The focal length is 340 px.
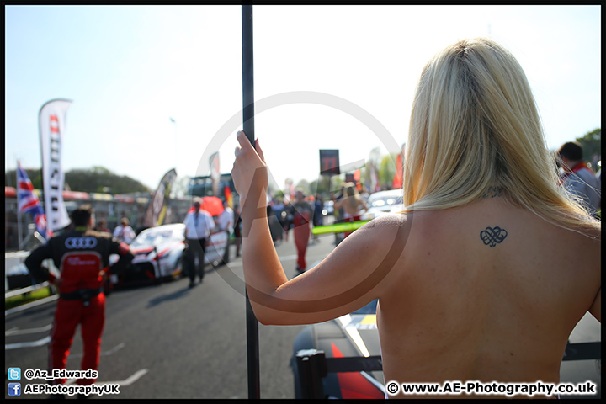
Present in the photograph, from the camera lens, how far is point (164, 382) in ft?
12.1

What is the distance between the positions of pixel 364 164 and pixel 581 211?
2.48 meters

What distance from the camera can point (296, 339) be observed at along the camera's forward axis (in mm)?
2799

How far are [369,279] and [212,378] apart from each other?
3.65 meters

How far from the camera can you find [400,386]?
0.89m

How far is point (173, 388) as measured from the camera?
139 inches

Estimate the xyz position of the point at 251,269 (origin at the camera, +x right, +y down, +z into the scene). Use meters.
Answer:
(-0.14, 0.18, 0.89)

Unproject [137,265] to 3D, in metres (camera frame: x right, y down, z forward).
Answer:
(-4.33, 1.66, 8.87)

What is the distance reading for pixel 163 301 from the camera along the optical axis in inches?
285

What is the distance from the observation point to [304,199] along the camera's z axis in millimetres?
7605

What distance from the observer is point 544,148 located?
3.05ft

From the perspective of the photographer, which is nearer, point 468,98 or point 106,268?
point 468,98

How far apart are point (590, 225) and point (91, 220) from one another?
481 cm

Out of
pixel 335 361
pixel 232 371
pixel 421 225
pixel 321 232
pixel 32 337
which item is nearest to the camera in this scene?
pixel 421 225

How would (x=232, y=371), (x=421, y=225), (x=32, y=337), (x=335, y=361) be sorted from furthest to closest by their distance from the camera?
1. (x=32, y=337)
2. (x=232, y=371)
3. (x=335, y=361)
4. (x=421, y=225)

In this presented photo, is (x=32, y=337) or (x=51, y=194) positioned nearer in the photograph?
(x=32, y=337)

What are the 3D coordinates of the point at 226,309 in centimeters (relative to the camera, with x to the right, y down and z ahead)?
(-147, 207, 652)

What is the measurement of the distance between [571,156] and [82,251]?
19.1 feet

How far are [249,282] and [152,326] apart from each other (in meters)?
5.64

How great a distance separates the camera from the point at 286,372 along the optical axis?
151 inches

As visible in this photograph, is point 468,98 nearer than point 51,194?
Yes

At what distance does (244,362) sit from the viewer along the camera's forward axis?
415 cm

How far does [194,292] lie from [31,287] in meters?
4.23
